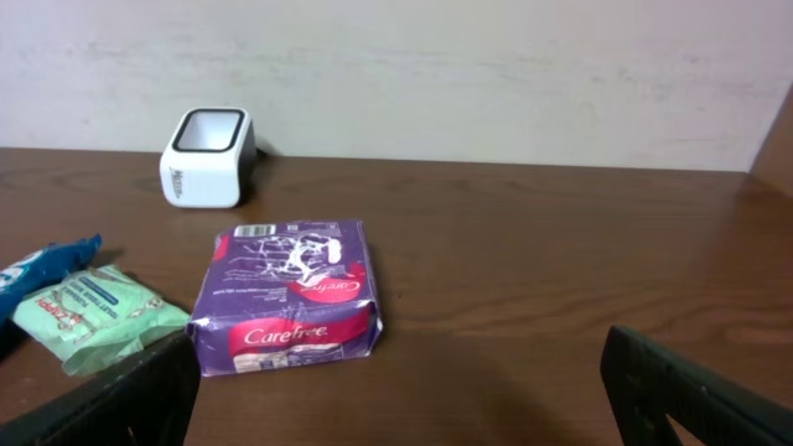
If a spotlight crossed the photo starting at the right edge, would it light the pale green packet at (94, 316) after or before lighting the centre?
After.
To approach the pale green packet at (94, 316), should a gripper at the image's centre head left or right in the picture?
Left.
